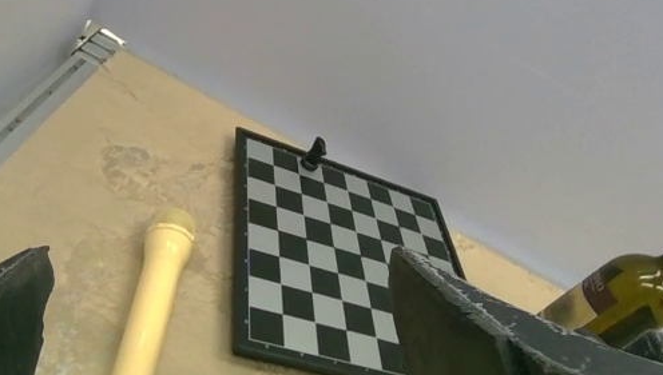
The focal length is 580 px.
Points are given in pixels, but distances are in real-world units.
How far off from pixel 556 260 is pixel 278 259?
0.49 metres

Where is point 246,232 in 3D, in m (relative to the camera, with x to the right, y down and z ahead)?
(-0.092, 0.048, 0.604)

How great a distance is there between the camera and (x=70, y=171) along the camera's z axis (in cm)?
55.7

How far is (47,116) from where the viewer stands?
59.7 cm

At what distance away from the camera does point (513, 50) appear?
729mm

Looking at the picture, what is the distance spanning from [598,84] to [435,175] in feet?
0.76

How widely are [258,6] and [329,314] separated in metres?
0.40

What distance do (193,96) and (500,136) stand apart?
41.4 cm

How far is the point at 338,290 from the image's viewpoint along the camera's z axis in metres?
0.62

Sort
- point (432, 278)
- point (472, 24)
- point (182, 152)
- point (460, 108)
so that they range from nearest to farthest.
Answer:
1. point (432, 278)
2. point (182, 152)
3. point (472, 24)
4. point (460, 108)

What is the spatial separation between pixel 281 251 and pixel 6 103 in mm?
351

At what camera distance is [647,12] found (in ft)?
2.27

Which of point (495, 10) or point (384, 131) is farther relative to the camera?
point (384, 131)

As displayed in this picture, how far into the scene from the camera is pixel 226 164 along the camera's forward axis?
0.69m

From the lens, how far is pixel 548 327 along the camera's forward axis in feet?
0.33

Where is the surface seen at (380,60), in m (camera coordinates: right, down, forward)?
(0.060, -0.164, 0.750)

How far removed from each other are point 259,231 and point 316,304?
0.10m

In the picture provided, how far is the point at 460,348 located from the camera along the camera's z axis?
0.360ft

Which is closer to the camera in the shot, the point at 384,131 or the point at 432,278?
the point at 432,278

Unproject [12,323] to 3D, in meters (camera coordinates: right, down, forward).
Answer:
(-0.066, 0.028, 0.111)

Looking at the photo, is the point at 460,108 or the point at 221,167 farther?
the point at 460,108

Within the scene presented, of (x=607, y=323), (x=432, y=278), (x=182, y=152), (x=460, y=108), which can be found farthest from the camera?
(x=460, y=108)

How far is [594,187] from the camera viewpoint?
82.9 cm
